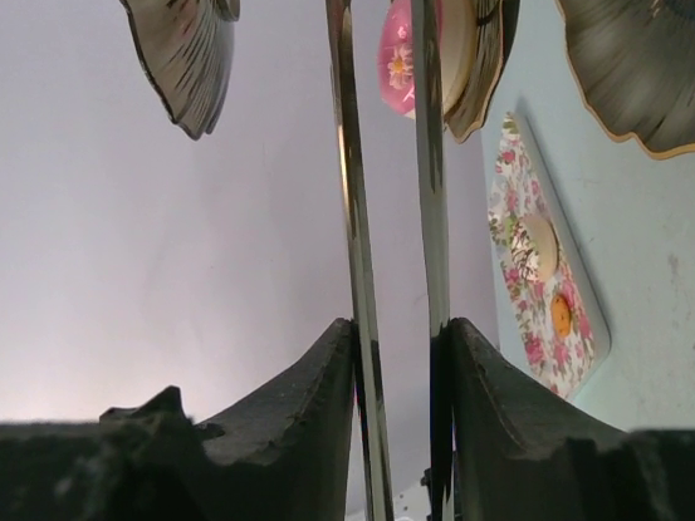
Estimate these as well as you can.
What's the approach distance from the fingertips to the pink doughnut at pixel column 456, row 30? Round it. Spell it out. six inches
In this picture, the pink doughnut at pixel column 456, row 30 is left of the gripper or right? right
